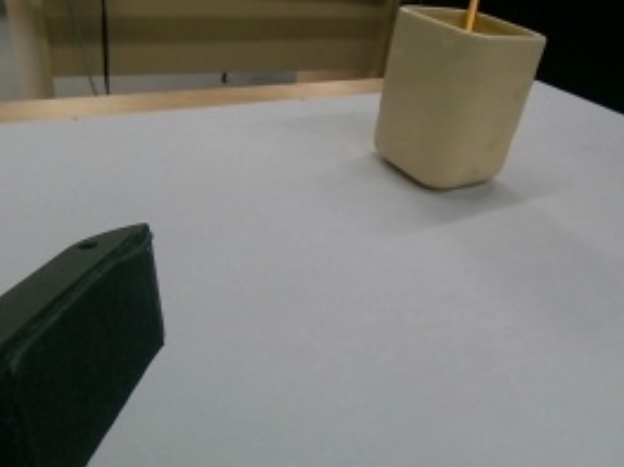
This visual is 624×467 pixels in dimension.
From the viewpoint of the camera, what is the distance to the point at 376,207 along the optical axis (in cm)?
34.1

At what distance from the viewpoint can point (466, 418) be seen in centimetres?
20.2

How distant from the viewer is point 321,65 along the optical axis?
77.92 inches

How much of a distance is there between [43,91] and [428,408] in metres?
1.632

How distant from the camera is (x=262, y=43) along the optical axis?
5.893ft

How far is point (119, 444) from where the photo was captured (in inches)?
7.10

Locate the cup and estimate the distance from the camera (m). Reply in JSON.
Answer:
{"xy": [459, 96], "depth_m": 0.322}

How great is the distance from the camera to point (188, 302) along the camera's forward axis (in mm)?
244

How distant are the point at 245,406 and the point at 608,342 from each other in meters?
0.184

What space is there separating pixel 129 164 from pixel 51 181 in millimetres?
48

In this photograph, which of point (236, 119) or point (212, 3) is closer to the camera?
point (236, 119)

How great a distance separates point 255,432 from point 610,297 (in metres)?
0.218

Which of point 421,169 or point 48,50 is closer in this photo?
point 421,169

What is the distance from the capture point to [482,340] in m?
0.242

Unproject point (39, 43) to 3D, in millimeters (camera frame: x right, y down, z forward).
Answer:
(-727, -510, 1453)

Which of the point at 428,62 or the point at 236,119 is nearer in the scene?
the point at 428,62

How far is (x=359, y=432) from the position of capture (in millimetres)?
193

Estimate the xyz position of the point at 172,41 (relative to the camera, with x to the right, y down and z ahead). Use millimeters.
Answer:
(-423, -587, 1621)
